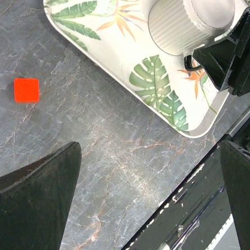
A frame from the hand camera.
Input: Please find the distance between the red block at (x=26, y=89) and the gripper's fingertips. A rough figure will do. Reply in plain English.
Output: Distance from the fingertips to the red block at (x=26, y=89): 19 cm.
